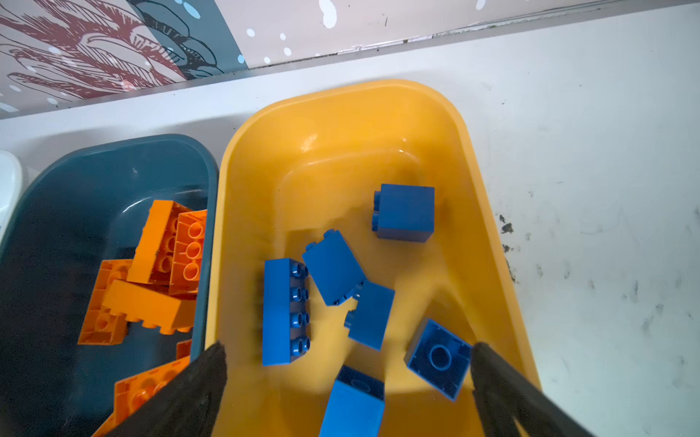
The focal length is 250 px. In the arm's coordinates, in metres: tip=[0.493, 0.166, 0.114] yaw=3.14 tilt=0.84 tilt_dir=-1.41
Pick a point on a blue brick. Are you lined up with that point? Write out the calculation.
Blue brick: pixel (356, 402)
Going straight down, the gripper lands at: (361, 341)
Gap right in the picture ≈ -0.006 m
Gap up in the picture ≈ -0.032 m
Picture right, in the arm's axes = (cos(yaw), sin(yaw)) = (cos(3.14), sin(3.14)) = (-1.000, 0.002)
Picture up, in the arm's axes = (-sin(yaw), cos(yaw)) = (-0.002, -1.000)
Move = gap right · picture right + gap up · picture up = -0.006 · (-1.000, 0.002) + (-0.032) · (-0.002, -1.000) = (0.006, 0.032) m
Goal = tip + move = (0.493, 0.166) + (0.006, 0.032) = (0.499, 0.198) m
Length of the move = √(0.006² + 0.032²) = 0.033 m
Lined up (within 0.02 m)? 0.033 ≥ 0.02, so no
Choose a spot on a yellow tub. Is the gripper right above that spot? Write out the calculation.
Yellow tub: pixel (310, 158)
Going straight down, the gripper lands at: (361, 341)
Gap right in the picture ≈ -0.046 m
Gap up in the picture ≈ 0.136 m
Picture right, in the arm's axes = (cos(yaw), sin(yaw)) = (cos(3.14), sin(3.14)) = (-1.000, 0.002)
Picture up, in the arm's axes = (-sin(yaw), cos(yaw)) = (-0.002, -1.000)
Move = gap right · picture right + gap up · picture up = -0.046 · (-1.000, 0.002) + 0.136 · (-0.002, -1.000) = (0.046, -0.136) m
Goal = tip + move = (0.493, 0.166) + (0.046, -0.136) = (0.539, 0.030) m
Length of the move = √(0.046² + (-0.136)²) = 0.144 m
Lined up (within 0.02 m)? 0.144 ≥ 0.02, so no
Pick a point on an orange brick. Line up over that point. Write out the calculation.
Orange brick: pixel (132, 301)
Going straight down, the gripper lands at: (361, 341)
Gap right in the picture ≈ -0.173 m
Gap up in the picture ≈ 0.023 m
Picture right, in the arm's axes = (cos(yaw), sin(yaw)) = (cos(3.14), sin(3.14)) = (-1.000, 0.002)
Picture up, in the arm's axes = (-sin(yaw), cos(yaw)) = (-0.002, -1.000)
Move = gap right · picture right + gap up · picture up = -0.173 · (-1.000, 0.002) + 0.023 · (-0.002, -1.000) = (0.173, -0.023) m
Goal = tip + move = (0.493, 0.166) + (0.173, -0.023) = (0.666, 0.143) m
Length of the move = √(0.173² + (-0.023)²) = 0.175 m
Lined up to begin with (within 0.02 m)? 0.175 ≥ 0.02, so no
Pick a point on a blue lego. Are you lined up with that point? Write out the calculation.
Blue lego: pixel (438, 355)
Going straight down, the gripper lands at: (361, 341)
Gap right in the picture ≈ 0.046 m
Gap up in the picture ≈ -0.011 m
Picture right, in the arm's axes = (cos(yaw), sin(yaw)) = (cos(3.14), sin(3.14)) = (-1.000, 0.002)
Picture up, in the arm's axes = (-sin(yaw), cos(yaw)) = (-0.002, -1.000)
Move = gap right · picture right + gap up · picture up = 0.046 · (-1.000, 0.002) + (-0.011) · (-0.002, -1.000) = (-0.046, 0.011) m
Goal = tip + move = (0.493, 0.166) + (-0.046, 0.011) = (0.447, 0.177) m
Length of the move = √((-0.046)² + 0.011²) = 0.047 m
Lined up (within 0.02 m)? 0.047 ≥ 0.02, so no
